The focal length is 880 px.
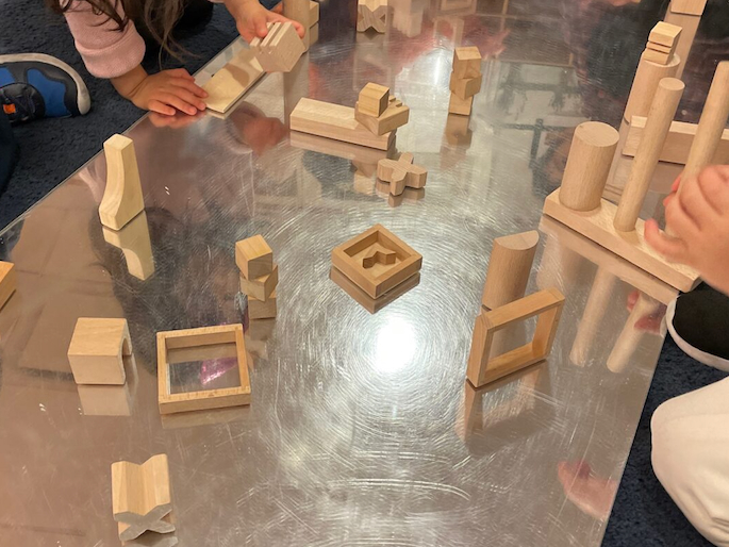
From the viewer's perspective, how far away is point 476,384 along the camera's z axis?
718 mm

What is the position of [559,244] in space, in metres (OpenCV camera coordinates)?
(0.18, -0.03, 0.85)

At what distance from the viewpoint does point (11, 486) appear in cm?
64

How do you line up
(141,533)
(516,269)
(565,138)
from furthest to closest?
(565,138), (516,269), (141,533)

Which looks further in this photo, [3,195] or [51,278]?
[3,195]

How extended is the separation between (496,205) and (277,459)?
363 mm

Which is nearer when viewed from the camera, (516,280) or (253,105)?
(516,280)

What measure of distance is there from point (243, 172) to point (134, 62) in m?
0.25

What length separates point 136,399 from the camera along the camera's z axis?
70 centimetres

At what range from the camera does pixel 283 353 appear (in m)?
0.74

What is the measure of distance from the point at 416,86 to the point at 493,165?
169mm

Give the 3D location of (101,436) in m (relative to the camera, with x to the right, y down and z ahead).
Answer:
(-0.20, 0.13, 0.67)

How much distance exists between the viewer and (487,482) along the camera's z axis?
0.67 metres

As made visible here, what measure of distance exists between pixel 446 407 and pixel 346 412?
80 millimetres

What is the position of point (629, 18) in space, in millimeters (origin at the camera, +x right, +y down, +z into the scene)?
(357, -344, 1198)

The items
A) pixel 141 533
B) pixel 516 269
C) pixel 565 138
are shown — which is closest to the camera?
pixel 141 533

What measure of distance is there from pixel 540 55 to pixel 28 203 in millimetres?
655

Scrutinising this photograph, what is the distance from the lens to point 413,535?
64 cm

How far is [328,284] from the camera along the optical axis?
799 millimetres

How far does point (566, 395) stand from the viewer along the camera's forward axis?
73 centimetres

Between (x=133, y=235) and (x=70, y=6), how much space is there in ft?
1.05

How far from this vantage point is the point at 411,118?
3.26ft

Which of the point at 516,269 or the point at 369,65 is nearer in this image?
the point at 516,269
